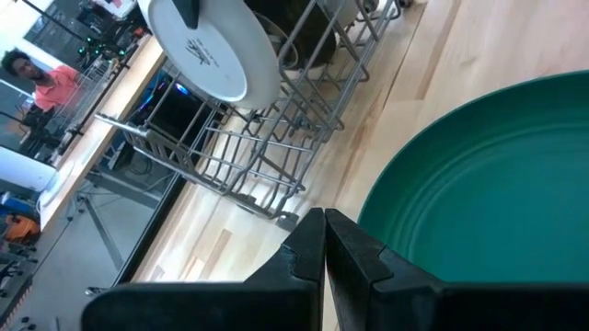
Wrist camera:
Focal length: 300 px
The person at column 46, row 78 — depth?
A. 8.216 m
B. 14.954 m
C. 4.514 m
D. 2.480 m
D. 2.480 m
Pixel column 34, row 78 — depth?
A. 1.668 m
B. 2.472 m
B. 2.472 m
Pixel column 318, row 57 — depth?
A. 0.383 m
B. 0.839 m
A. 0.383 m
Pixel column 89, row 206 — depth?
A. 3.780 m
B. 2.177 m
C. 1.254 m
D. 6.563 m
A. 3.780 m
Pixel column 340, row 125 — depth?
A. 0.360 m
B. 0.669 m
A. 0.360 m
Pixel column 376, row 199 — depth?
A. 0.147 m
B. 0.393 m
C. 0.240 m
C. 0.240 m
